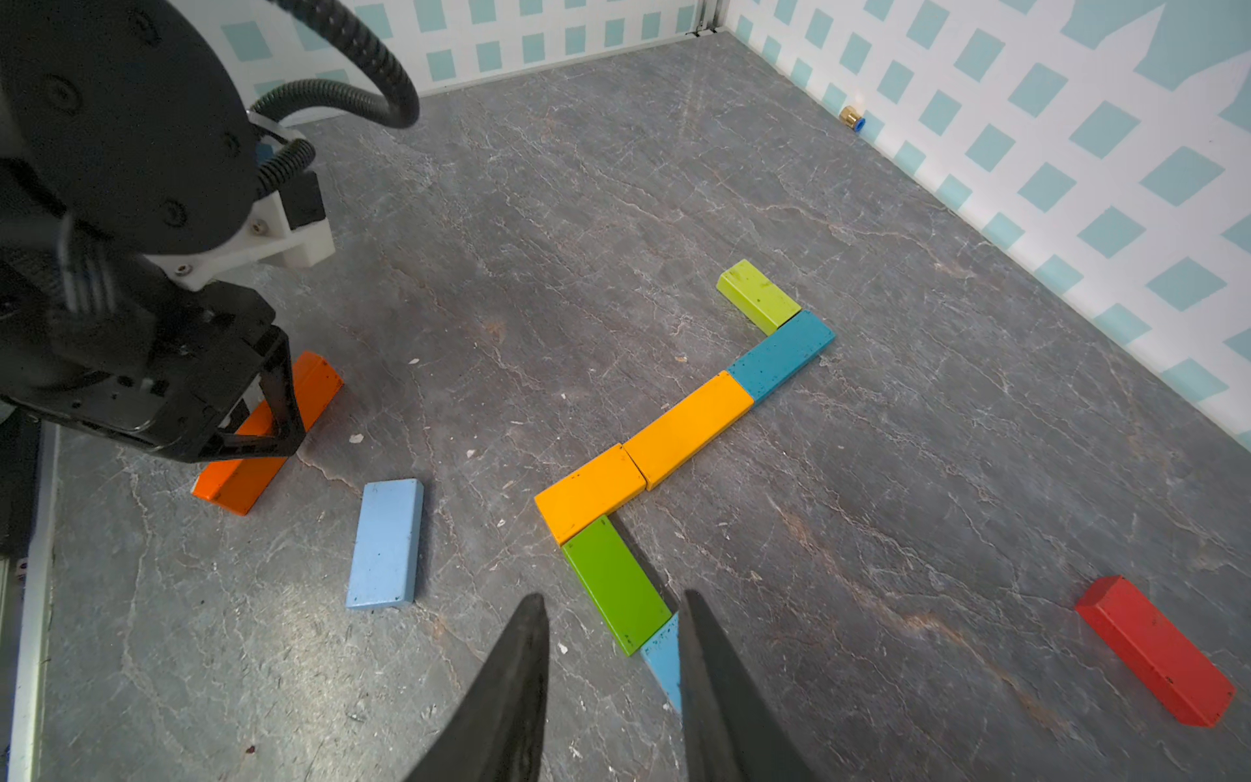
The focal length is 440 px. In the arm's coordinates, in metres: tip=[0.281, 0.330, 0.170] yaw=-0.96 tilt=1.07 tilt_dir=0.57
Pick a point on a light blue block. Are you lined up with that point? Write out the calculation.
Light blue block: at (662, 658)
Going straight down, the gripper lands at: (591, 669)
Error right in the image ≈ 0.034 m
Error up in the image ≈ 0.005 m
Image right, in the arm's axes = (cos(yaw), sin(yaw)) = (cos(-0.96), sin(-0.96)) = (0.574, -0.819)
Image up, in the arm's axes = (-sin(yaw), cos(yaw)) = (0.819, 0.574)
Move = error right * image right + error up * image up = 0.034 * (0.574, -0.819) + 0.005 * (0.819, 0.574) = (0.024, -0.025) m
Goal = tip + move = (0.281, 0.330) + (0.024, -0.025) = (0.305, 0.305) m
Distance to move = sqrt(0.024^2 + (-0.025)^2) = 0.035 m
Lined up (within 0.02 m)? 0.035 >= 0.02, so no
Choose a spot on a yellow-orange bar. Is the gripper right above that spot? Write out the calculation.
Yellow-orange bar: at (701, 416)
Going straight down, the gripper lands at: (591, 669)
Error right in the image ≈ 0.065 m
Error up in the image ≈ 0.131 m
Image right, in the arm's axes = (cos(yaw), sin(yaw)) = (cos(-0.96), sin(-0.96)) = (0.574, -0.819)
Image up, in the arm's axes = (-sin(yaw), cos(yaw)) = (0.819, 0.574)
Move = error right * image right + error up * image up = 0.065 * (0.574, -0.819) + 0.131 * (0.819, 0.574) = (0.145, 0.022) m
Goal = tip + move = (0.281, 0.330) + (0.145, 0.022) = (0.426, 0.352) m
Distance to move = sqrt(0.145^2 + 0.022^2) = 0.147 m
Lined up (within 0.02 m)? 0.147 >= 0.02, so no
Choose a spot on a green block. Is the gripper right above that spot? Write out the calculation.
Green block: at (632, 607)
Going straight down, the gripper lands at: (591, 669)
Error right in the image ≈ 0.019 m
Error up in the image ≈ 0.026 m
Image right, in the arm's axes = (cos(yaw), sin(yaw)) = (cos(-0.96), sin(-0.96)) = (0.574, -0.819)
Image up, in the arm's axes = (-sin(yaw), cos(yaw)) = (0.819, 0.574)
Move = error right * image right + error up * image up = 0.019 * (0.574, -0.819) + 0.026 * (0.819, 0.574) = (0.032, -0.001) m
Goal = tip + move = (0.281, 0.330) + (0.032, -0.001) = (0.313, 0.329) m
Distance to move = sqrt(0.032^2 + (-0.001)^2) = 0.032 m
Lined up (within 0.02 m)? 0.032 >= 0.02, so no
